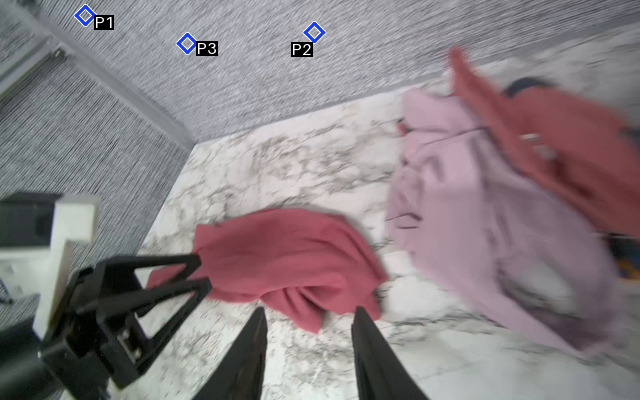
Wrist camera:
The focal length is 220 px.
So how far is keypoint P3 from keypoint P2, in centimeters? 30.7
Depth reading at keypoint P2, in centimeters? 44.1
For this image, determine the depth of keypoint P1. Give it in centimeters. 50.8
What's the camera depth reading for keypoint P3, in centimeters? 52.1
